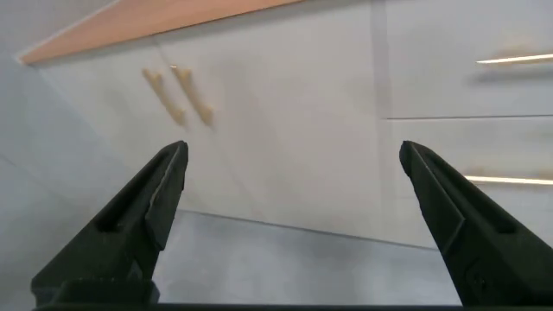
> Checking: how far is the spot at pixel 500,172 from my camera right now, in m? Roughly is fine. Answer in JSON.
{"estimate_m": 0.51}
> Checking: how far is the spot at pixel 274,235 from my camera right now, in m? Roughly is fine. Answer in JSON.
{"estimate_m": 1.03}
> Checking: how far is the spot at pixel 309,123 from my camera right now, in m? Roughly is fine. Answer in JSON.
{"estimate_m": 0.57}
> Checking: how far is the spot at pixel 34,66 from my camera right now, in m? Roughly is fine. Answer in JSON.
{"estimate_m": 0.72}
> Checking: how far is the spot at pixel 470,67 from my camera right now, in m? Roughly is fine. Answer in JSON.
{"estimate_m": 0.40}
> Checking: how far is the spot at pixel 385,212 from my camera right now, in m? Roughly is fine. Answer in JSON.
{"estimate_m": 0.71}
